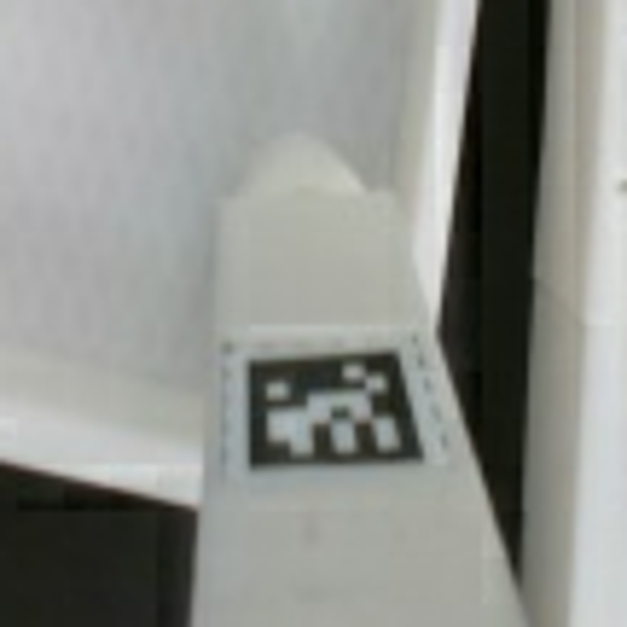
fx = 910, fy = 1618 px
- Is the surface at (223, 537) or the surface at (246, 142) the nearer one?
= surface at (223, 537)
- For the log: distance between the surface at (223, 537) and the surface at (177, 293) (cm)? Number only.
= 11.9
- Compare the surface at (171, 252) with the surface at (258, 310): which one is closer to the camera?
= surface at (258, 310)
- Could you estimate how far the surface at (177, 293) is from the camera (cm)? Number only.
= 19.7
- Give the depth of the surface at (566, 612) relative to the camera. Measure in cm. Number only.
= 19.3
